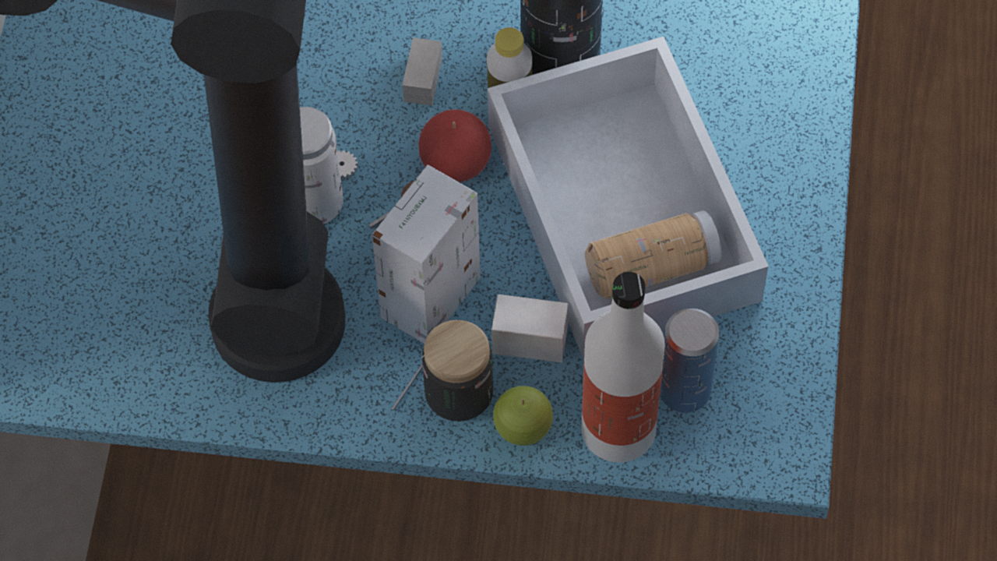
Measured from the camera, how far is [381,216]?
2668mm

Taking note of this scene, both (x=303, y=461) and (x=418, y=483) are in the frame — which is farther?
(x=418, y=483)

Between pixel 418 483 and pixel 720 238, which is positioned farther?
pixel 418 483

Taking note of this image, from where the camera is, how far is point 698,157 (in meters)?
2.65

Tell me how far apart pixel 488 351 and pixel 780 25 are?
0.57m

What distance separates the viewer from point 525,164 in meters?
2.61

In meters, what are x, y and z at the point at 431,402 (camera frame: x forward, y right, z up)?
(2.535, -0.068, -0.124)

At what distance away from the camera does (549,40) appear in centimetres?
265.9

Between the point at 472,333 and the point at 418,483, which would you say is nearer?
the point at 472,333

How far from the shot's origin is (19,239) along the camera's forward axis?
2.66 meters

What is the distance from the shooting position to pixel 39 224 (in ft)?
8.75

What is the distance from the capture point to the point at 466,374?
8.081 feet

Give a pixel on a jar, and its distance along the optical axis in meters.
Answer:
[654, 252], 2.573 meters

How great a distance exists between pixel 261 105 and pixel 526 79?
1.804 feet

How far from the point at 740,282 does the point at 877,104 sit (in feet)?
4.40

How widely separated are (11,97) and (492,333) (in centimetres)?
62.1

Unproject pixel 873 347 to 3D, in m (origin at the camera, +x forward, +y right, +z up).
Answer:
(3.624, 0.544, -0.098)

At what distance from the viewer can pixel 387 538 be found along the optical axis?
3488 millimetres
